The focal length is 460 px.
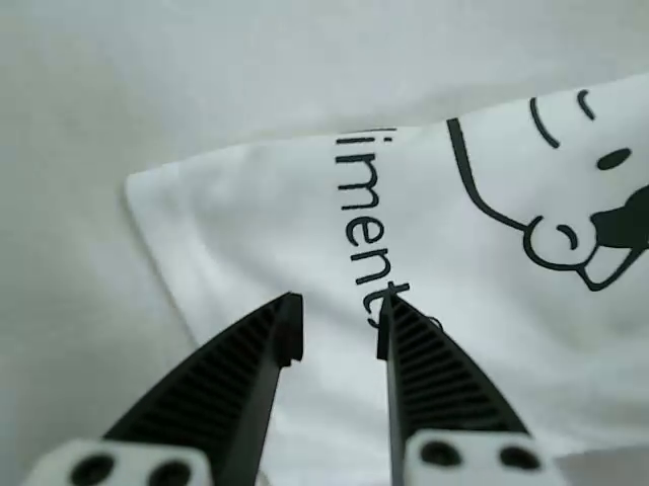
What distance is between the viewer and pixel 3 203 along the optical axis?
0.551 ft

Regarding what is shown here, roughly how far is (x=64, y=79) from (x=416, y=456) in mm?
153

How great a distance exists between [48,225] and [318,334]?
0.115 m

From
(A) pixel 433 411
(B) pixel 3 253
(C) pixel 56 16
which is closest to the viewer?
(A) pixel 433 411

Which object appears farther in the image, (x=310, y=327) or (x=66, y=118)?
(x=310, y=327)

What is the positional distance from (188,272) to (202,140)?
56 mm

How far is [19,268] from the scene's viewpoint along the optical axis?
182mm

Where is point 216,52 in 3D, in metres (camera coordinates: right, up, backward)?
(-0.036, 0.065, -0.155)

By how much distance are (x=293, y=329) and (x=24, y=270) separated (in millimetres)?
125

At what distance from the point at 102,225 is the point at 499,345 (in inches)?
6.89

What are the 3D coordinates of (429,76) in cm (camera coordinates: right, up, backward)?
(3.8, 6.0, -16.5)

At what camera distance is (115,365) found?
0.202 meters

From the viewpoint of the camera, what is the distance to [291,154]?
175 mm

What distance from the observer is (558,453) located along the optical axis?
0.229m

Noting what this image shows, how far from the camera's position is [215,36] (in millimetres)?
153

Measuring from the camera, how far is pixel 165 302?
19.5 centimetres

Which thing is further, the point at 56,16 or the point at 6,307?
the point at 6,307

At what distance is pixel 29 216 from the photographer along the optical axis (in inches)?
6.79

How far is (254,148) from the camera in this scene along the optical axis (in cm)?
17.3

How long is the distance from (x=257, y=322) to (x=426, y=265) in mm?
97

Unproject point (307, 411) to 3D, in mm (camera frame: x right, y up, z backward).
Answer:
(-8, -76, -208)

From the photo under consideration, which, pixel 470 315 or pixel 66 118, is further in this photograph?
pixel 470 315

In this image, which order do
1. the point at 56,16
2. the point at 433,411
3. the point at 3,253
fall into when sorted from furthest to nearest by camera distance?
the point at 3,253, the point at 56,16, the point at 433,411
